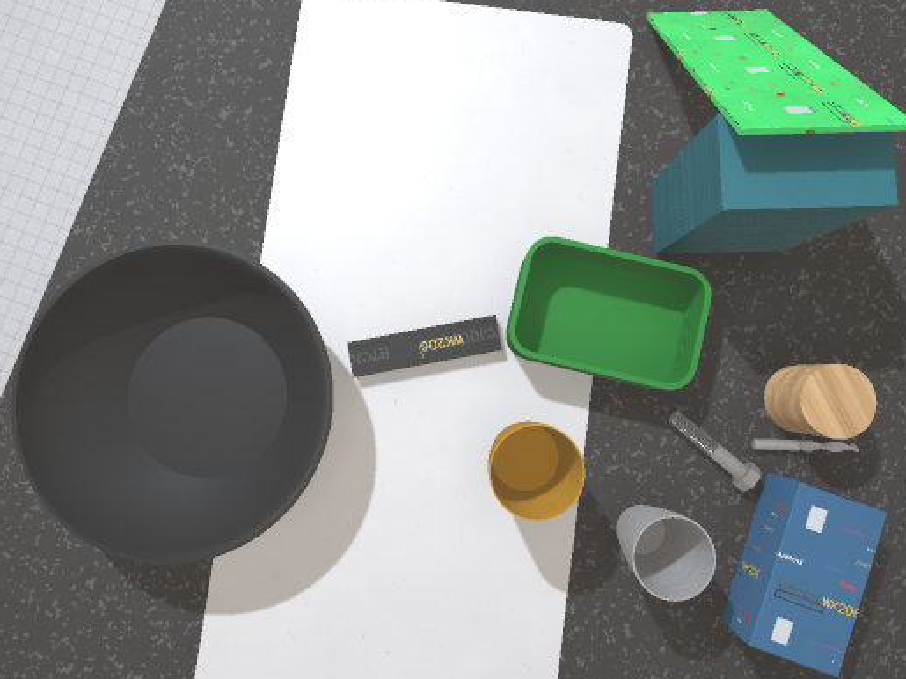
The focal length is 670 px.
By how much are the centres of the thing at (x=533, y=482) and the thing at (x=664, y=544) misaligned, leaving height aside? Roughly 10.3 cm.
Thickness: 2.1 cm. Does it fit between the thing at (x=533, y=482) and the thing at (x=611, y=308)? Yes.
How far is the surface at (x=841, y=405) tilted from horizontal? Roughly 0°.
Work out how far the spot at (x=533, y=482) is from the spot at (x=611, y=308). Roughly 14.5 cm.
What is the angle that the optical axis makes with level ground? Roughly 86°.
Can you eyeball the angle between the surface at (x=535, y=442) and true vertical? Roughly 90°.
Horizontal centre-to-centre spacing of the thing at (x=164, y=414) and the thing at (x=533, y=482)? Roughly 24.6 cm.
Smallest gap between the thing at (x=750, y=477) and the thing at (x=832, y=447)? Roughly 1.1 cm.
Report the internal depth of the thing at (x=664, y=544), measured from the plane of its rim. Roughly 7.8 cm.
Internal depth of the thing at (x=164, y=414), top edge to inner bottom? Roughly 6.1 cm.
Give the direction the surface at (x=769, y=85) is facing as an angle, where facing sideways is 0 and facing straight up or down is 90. Roughly 45°.
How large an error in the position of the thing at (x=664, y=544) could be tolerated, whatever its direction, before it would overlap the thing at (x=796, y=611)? Roughly 5.3 cm.
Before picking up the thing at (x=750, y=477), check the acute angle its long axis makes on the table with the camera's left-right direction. Roughly 40°.
